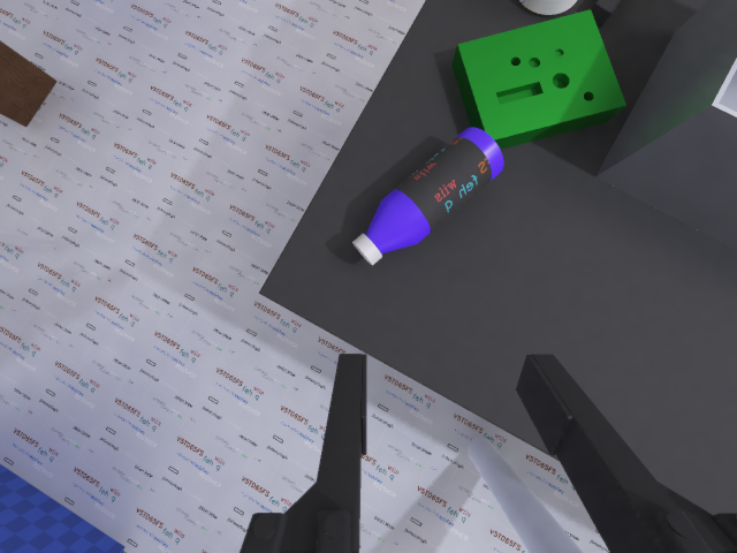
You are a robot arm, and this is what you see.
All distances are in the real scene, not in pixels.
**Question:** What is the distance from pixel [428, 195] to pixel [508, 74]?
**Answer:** 16.4 centimeters.

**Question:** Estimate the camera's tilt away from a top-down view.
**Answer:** 6°.

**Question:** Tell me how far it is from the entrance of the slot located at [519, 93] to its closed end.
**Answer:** 0.9 centimeters.

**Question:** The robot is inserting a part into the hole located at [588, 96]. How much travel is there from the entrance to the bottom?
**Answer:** 0.8 centimeters.

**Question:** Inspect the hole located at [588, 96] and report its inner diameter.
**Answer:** 1.0 centimeters.

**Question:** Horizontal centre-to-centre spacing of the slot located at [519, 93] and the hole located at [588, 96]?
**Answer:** 6.8 centimeters.

